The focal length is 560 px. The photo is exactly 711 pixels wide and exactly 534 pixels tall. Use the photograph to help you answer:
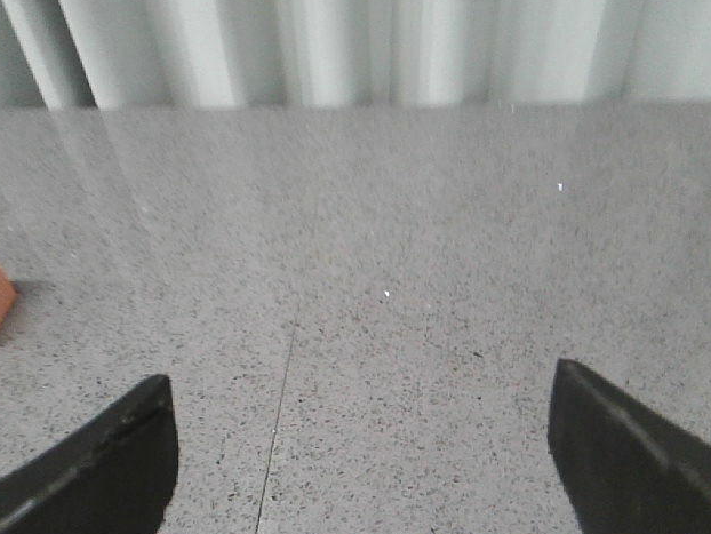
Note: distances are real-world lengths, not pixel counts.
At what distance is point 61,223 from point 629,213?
48.9cm

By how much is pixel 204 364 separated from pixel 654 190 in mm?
406

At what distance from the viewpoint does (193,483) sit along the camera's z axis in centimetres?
31.0

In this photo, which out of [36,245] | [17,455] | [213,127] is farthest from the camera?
[213,127]

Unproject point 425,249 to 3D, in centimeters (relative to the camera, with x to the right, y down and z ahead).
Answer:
(5.6, -1.4, 45.0)

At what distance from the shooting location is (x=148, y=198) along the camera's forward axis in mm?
520

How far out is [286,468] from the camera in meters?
0.32

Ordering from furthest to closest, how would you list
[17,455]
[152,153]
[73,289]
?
[152,153]
[73,289]
[17,455]

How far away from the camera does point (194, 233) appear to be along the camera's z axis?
0.48 metres

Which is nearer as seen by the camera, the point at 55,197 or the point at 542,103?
the point at 55,197

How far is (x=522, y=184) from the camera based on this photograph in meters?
0.52

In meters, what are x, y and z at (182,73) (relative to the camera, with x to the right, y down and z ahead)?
(-0.200, -0.223, 0.648)

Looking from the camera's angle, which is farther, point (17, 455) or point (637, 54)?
point (637, 54)

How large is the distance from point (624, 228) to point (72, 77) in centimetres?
61.1

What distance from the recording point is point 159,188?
53.3 cm

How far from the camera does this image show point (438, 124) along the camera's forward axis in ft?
1.99

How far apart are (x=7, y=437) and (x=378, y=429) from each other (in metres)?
0.22

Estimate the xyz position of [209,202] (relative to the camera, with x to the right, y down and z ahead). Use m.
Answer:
(-0.133, -0.058, 0.511)

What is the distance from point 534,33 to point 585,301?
0.34m

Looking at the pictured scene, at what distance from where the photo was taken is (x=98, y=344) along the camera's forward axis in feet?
1.27

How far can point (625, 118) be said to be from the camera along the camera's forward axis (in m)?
0.60

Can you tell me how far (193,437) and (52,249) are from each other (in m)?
0.24

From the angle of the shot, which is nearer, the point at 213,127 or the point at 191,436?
the point at 191,436
